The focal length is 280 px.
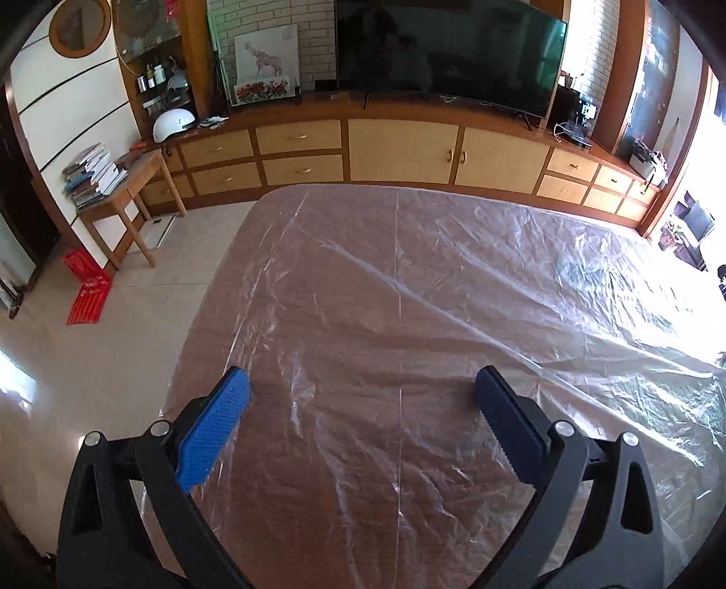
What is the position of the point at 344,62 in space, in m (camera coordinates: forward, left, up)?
(1.008, 0.075, 1.148)

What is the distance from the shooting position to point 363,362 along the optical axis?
11.4 cm

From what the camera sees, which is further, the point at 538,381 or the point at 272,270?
the point at 272,270

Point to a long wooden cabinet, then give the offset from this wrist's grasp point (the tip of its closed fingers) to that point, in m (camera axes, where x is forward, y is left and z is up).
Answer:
[399, 150], offset (1.113, -0.197, 0.762)

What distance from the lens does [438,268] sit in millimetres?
144

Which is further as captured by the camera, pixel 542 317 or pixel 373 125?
pixel 373 125

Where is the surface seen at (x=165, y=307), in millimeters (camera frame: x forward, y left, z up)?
(1027, 867, -49)

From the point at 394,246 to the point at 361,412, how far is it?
0.091m

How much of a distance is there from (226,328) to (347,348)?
0.060 m

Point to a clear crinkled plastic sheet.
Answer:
[409, 308]

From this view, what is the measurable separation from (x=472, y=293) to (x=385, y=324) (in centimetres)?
4.9

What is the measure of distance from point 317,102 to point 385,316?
4.932 ft

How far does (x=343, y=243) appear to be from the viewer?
15.5cm

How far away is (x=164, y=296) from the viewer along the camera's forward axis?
3.493ft

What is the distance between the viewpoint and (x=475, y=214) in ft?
0.570

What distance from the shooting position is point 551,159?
1.186 meters

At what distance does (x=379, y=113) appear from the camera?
109.7cm

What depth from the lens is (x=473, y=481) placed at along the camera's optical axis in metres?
0.084

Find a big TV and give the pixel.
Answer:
[445,50]

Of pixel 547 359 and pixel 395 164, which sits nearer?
pixel 547 359
